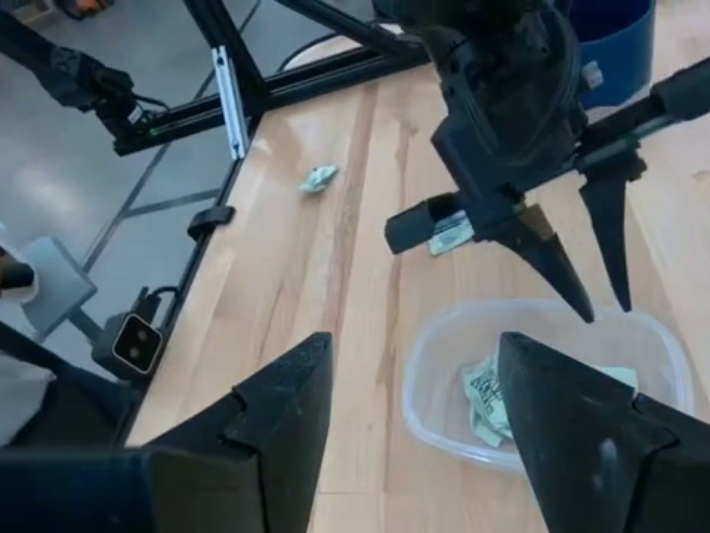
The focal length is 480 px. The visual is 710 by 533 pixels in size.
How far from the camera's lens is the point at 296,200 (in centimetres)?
53.9

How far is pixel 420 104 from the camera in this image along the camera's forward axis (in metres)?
0.574

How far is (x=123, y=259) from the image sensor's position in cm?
245.8

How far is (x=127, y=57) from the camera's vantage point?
4477 mm

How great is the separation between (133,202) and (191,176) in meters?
0.389

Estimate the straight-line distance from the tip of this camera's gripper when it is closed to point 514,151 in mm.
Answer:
120

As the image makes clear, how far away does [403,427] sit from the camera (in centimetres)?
31.5

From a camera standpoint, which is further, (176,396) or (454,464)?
(176,396)

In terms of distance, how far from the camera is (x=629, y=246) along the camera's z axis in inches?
13.27

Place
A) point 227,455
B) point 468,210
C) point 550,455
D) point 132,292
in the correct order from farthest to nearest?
point 132,292
point 468,210
point 550,455
point 227,455

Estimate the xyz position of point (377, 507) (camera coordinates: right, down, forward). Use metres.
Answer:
(0.014, 0.148, 0.289)

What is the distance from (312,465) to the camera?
86 mm

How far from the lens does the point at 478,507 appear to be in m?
0.267

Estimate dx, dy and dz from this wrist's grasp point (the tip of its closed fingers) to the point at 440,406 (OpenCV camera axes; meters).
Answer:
(0.043, 0.073, 0.207)

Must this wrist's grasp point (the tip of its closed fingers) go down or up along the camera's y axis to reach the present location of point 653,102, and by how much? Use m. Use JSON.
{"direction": "up", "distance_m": 0.090}

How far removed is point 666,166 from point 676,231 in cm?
7.1

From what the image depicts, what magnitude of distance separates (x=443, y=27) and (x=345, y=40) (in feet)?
1.999

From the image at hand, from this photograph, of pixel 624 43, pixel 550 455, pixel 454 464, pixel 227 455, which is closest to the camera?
pixel 227 455

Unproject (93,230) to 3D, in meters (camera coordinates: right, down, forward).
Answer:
(-1.512, -0.209, 2.788)

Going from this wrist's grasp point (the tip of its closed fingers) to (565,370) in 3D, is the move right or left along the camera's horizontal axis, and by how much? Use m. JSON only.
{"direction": "right", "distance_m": 0.023}

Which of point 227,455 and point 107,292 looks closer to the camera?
point 227,455

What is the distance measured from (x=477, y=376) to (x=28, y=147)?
496.6cm

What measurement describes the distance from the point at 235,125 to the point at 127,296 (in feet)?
6.008

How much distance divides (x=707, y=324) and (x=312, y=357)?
0.966 ft

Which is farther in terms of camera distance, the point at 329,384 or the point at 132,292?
the point at 132,292

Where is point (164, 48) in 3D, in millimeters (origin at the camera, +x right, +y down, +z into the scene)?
(-1662, -1908, 4211)

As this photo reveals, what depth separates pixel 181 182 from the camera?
277.4cm
